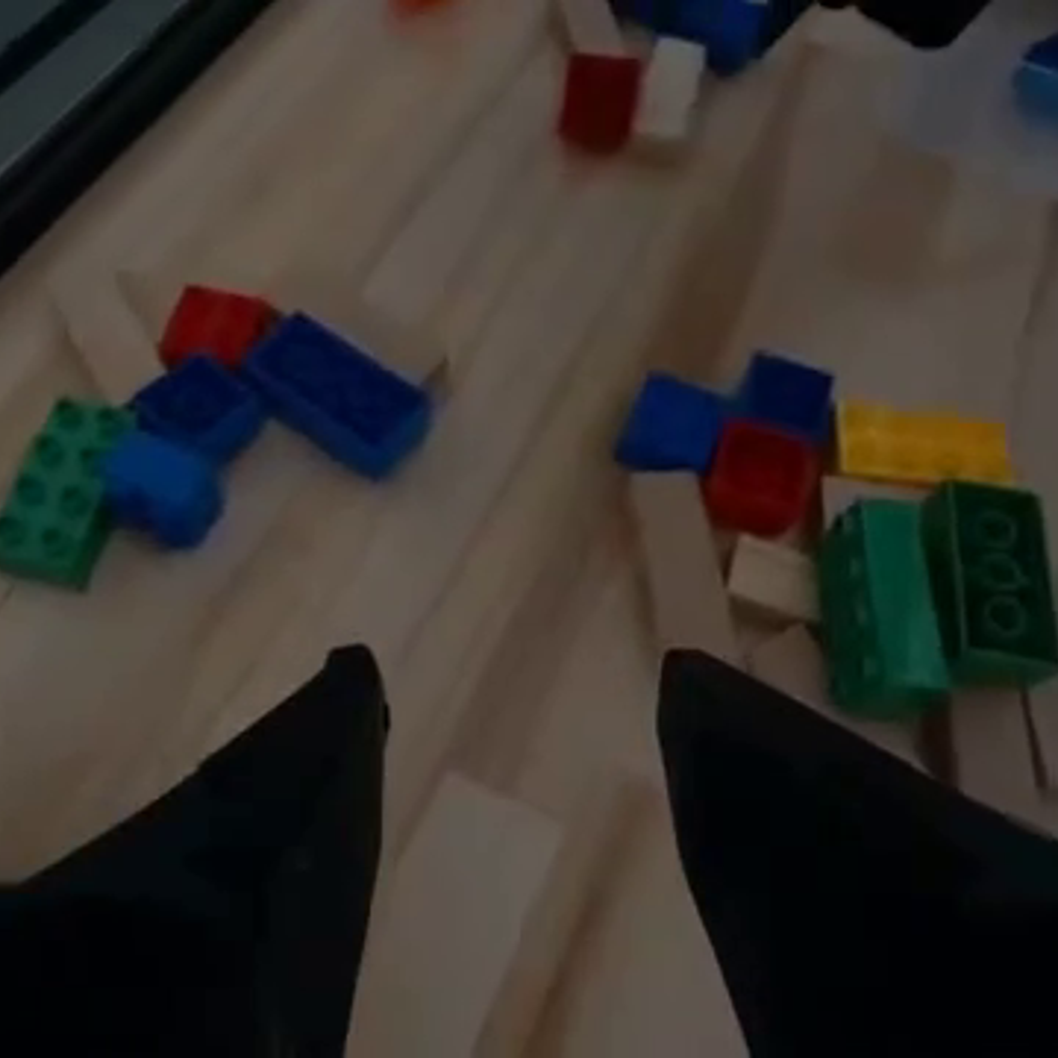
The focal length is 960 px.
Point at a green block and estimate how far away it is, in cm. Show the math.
Pixel: (889, 671)
Edge pixels: (869, 500), (893, 719)
Size in the image = √((893 - 869)² + (719 - 500)²) = 220 px
Actual size ≈ 6.9 cm
Distance = focal length · actual size / size in the image = 960 · 6.9 / 220 = 30.1 cm
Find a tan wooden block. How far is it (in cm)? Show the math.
Pixel: (771, 571)
Edge pixels: (729, 568), (815, 589)
Size in the image = √((815 - 729)² + (589 - 568)²) = 89 px
Actual size ≈ 3.0 cm
Distance = focal length · actual size / size in the image = 960 · 3.0 / 89 = 32.4 cm
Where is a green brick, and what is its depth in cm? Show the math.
Pixel: (45, 539)
Edge pixels: (29, 578), (98, 404)
Size in the image = √((98 - 29)² + (578 - 404)²) = 187 px
Actual size ≈ 6.5 cm
Distance = focal length · actual size / size in the image = 960 · 6.5 / 187 = 33.4 cm
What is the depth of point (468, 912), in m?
0.284
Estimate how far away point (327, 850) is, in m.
0.073
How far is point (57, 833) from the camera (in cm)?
28.8
